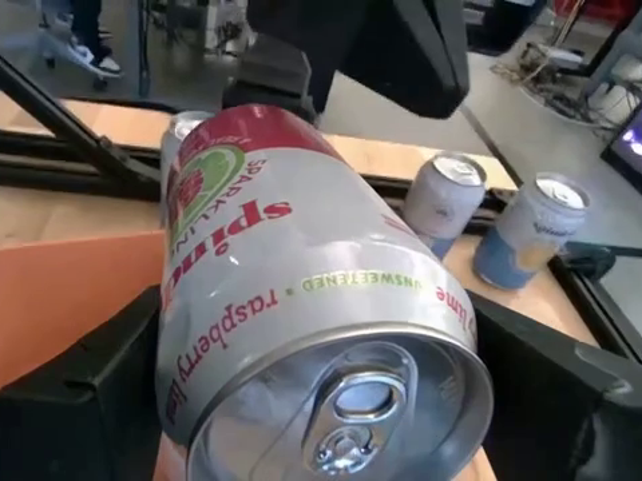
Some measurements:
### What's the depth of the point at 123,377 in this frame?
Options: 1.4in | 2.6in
2.6in

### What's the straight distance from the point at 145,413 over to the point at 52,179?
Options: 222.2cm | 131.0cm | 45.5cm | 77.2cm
45.5cm

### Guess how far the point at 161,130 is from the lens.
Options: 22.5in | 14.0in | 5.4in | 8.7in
22.5in

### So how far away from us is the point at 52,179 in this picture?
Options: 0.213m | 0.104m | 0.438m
0.438m

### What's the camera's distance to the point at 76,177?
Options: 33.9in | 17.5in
17.5in

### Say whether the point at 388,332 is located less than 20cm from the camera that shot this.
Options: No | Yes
Yes

